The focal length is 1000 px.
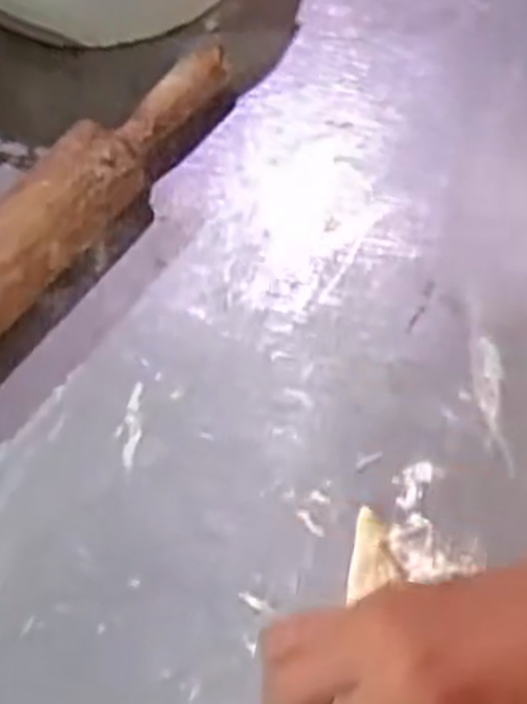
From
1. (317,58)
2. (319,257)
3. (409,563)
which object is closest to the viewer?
(409,563)

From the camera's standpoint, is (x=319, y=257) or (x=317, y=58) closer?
(x=319, y=257)

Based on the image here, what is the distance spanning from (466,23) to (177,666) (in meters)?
0.422

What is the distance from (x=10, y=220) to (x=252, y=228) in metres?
0.133

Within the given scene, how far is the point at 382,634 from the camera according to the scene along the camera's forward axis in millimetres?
372

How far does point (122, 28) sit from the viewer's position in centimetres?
64.0

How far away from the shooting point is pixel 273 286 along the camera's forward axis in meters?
0.562

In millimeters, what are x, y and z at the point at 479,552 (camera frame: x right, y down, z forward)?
(108, 99, 492)

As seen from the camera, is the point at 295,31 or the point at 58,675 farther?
the point at 295,31

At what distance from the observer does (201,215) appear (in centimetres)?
58.7

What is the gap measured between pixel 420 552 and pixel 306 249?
18.3 centimetres

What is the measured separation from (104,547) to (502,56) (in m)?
0.376

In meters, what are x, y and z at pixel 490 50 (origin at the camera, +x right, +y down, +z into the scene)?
(0.143, -0.190, 0.611)

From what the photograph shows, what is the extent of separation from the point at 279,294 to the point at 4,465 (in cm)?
17.2

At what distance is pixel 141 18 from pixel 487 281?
28.6 centimetres

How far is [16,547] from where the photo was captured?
20.64 inches

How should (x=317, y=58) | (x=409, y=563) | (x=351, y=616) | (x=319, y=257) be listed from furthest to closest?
(x=317, y=58), (x=319, y=257), (x=409, y=563), (x=351, y=616)

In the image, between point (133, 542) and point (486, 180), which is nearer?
point (133, 542)

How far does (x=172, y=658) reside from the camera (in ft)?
1.615

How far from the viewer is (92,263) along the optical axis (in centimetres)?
58.5

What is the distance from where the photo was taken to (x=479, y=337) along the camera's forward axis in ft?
1.755

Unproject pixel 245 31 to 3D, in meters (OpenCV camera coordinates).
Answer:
(-0.011, -0.206, 0.633)

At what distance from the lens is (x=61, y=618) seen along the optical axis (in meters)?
0.508
